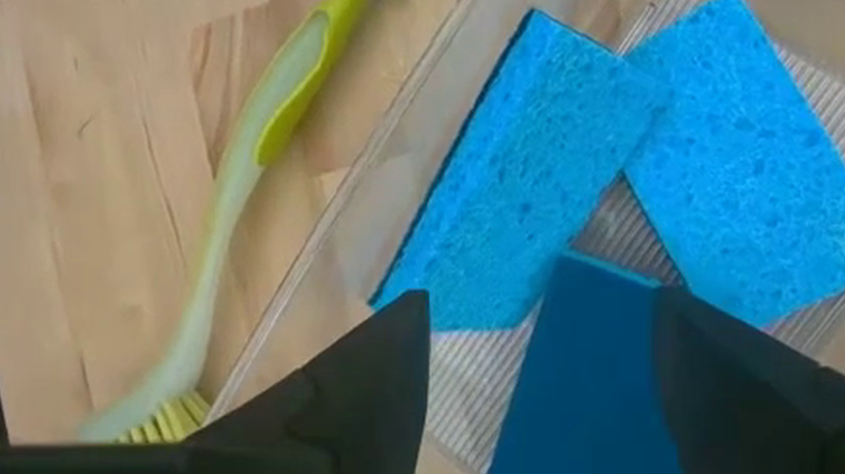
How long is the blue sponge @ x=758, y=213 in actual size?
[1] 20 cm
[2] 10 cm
2
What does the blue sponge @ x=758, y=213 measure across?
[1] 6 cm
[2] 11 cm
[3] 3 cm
1
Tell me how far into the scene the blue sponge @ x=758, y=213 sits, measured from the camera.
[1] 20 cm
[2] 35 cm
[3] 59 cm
1
